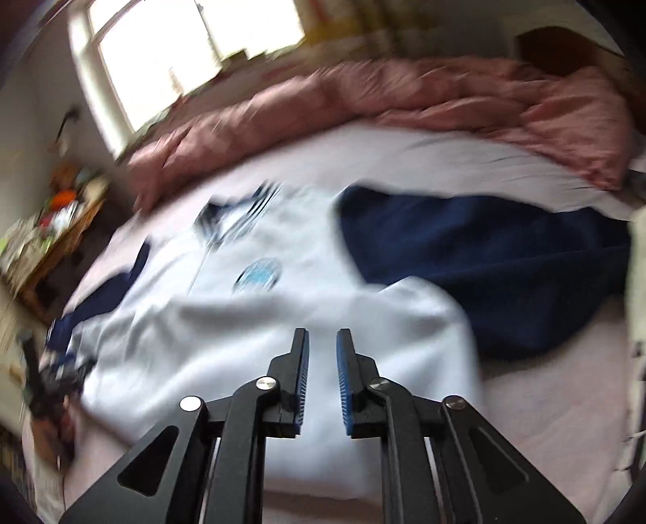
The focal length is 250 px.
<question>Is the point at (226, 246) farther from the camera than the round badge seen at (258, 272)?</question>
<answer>Yes.</answer>
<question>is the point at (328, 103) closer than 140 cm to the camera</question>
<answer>Yes.</answer>
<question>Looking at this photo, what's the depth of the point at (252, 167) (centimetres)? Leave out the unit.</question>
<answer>63.5</answer>
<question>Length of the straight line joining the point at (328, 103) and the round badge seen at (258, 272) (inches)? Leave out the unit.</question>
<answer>26.1</answer>
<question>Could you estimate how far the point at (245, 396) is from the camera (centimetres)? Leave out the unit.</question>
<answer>6.9</answer>
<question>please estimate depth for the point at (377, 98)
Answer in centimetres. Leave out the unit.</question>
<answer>54.2</answer>
